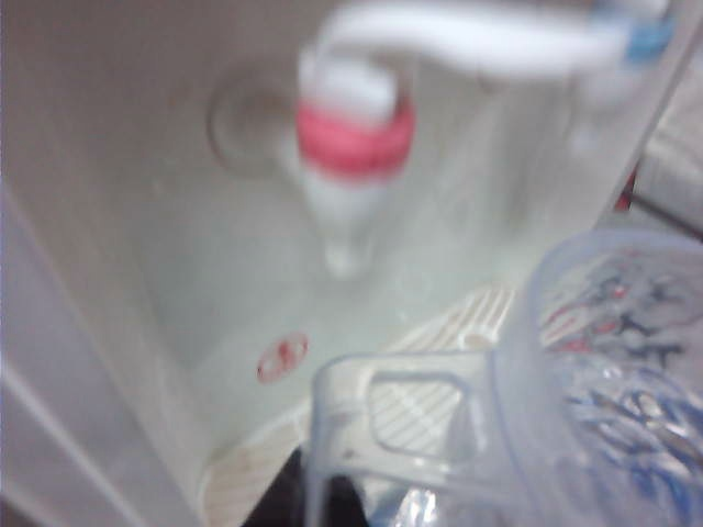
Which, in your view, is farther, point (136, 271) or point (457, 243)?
point (457, 243)

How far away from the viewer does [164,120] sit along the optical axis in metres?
0.12

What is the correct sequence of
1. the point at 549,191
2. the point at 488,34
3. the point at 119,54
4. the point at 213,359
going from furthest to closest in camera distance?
the point at 549,191 > the point at 213,359 > the point at 119,54 > the point at 488,34

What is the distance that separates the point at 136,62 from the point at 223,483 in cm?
19.5

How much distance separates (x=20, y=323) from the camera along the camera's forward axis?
0.292ft

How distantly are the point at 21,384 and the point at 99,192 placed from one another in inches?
1.87

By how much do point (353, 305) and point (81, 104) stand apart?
0.493ft

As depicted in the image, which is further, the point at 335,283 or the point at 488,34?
the point at 335,283

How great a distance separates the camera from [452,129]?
0.649 feet

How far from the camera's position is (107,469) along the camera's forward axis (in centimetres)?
13.4

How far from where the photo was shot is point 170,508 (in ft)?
0.56

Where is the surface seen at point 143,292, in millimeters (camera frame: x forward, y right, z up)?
(150, -65, -8)

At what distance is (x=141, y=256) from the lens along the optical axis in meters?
0.14

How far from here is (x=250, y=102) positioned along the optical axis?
5.26 inches

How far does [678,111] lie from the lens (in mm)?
483

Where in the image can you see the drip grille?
(448, 331)

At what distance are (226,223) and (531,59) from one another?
106mm

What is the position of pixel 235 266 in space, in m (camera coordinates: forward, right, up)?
(0.169, -0.042, 0.000)
